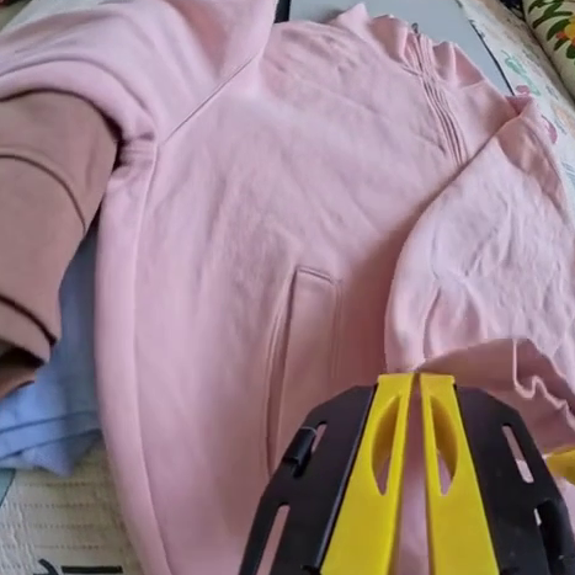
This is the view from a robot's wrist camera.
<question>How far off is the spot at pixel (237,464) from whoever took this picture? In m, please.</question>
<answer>0.182</answer>
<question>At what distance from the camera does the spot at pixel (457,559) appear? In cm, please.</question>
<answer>4.6</answer>
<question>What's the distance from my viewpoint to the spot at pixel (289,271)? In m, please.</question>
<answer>0.237</answer>
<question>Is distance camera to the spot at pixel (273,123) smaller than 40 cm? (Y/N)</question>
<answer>Y</answer>
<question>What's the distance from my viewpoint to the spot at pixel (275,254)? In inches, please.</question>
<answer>9.5</answer>
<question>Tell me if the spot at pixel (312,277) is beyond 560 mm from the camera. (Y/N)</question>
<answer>N</answer>
